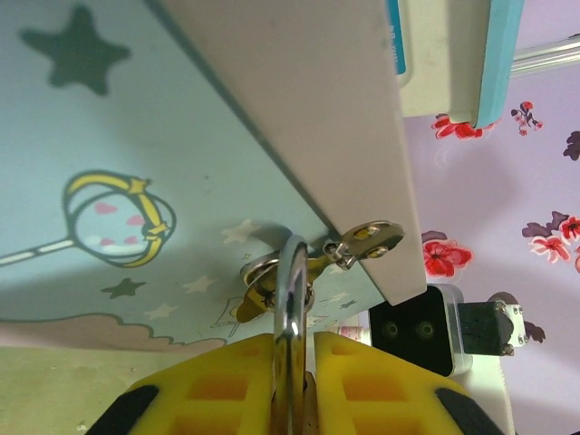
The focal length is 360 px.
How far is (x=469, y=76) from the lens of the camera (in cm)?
24.4

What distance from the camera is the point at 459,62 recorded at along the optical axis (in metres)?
0.239

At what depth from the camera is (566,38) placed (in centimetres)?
64.0

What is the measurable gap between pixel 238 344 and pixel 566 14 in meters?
0.798

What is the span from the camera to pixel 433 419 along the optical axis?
0.056 m

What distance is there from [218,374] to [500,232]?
67.3cm

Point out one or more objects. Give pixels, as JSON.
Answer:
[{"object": "blue cartoon tin", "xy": [109, 181]}]

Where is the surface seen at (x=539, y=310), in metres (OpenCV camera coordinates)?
(0.403, 0.150, 0.569)

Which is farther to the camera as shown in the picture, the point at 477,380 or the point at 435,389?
the point at 477,380

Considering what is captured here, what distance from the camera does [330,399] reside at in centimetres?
6.1

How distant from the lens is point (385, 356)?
0.076 metres

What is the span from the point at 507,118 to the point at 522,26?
0.156 m

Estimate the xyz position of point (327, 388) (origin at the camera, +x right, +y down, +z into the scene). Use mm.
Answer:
(7, 31, 64)

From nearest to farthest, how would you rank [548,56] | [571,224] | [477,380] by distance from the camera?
[477,380], [571,224], [548,56]

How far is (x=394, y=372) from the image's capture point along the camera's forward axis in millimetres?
70

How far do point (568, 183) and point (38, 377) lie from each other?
754 millimetres

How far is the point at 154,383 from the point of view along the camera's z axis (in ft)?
0.213

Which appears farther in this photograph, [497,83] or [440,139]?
[440,139]
